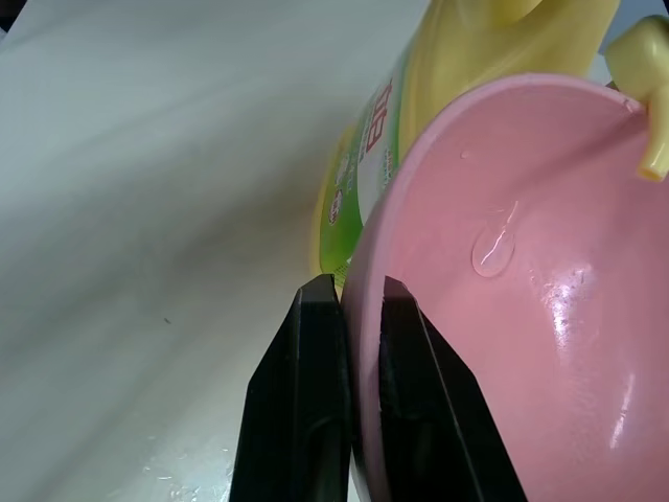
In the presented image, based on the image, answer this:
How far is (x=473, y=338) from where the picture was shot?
0.445ft

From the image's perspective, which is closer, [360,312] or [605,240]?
[360,312]

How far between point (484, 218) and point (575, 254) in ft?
0.14

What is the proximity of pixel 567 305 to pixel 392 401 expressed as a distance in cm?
11.7

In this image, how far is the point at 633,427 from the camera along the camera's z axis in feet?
0.47

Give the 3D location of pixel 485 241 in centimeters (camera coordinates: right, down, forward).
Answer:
(5.1, -0.3, 13.5)

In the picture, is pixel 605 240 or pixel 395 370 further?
pixel 605 240

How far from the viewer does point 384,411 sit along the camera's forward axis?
0.204 feet

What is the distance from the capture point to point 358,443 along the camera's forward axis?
0.208 ft

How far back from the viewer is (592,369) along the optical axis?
14.8cm

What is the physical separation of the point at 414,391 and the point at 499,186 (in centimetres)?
8.6

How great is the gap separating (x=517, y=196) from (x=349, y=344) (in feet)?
0.30

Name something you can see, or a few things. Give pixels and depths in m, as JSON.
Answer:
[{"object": "pump spout", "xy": [652, 156], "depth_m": 0.112}, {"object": "small wet drop", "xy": [491, 247], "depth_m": 0.138}]

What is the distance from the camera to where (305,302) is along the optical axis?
0.07 m

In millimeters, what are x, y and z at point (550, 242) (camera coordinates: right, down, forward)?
(78, -3, 144)

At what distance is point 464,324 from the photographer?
0.14 metres

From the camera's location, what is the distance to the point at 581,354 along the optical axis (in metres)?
0.15
